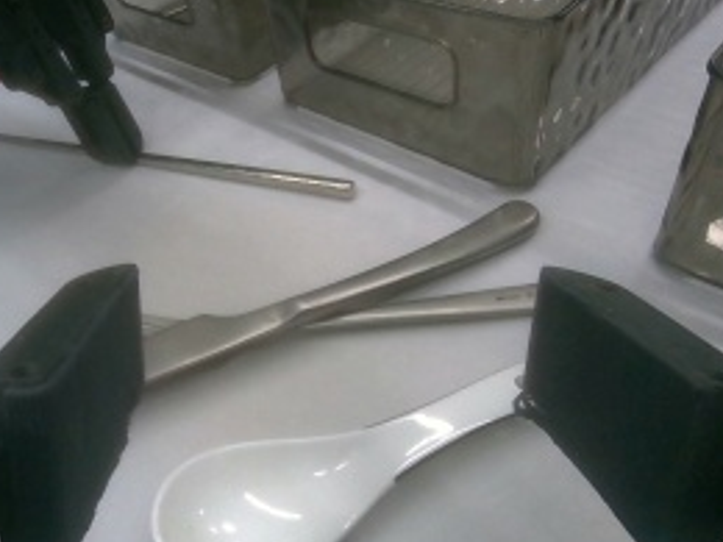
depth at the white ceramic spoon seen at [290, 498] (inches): 7
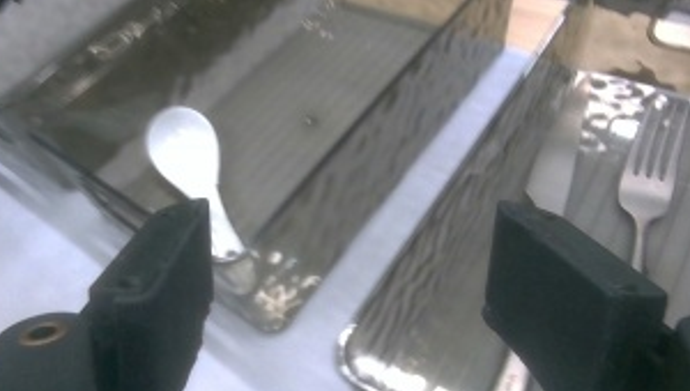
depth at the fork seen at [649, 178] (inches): 11
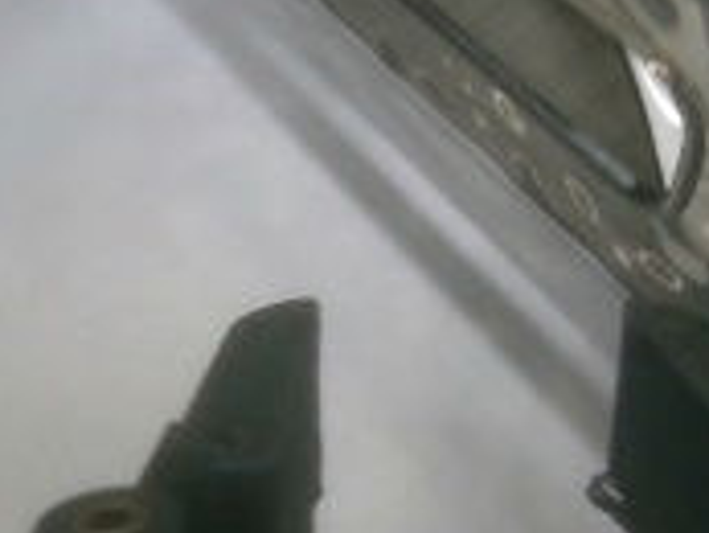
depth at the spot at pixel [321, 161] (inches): 7
